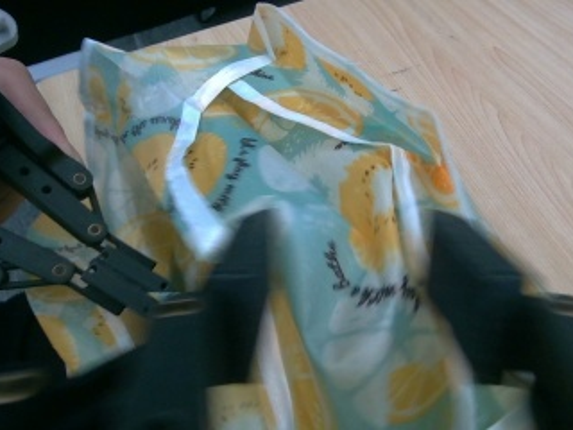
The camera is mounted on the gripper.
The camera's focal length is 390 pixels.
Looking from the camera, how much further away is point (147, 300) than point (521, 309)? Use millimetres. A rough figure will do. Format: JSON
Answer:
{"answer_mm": 96}
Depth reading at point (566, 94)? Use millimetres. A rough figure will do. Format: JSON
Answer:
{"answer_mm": 319}
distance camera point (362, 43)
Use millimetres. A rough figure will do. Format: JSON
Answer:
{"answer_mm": 374}
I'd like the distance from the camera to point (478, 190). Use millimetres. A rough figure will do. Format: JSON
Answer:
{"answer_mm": 275}
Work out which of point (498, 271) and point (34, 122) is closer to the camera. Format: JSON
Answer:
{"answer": "point (498, 271)"}
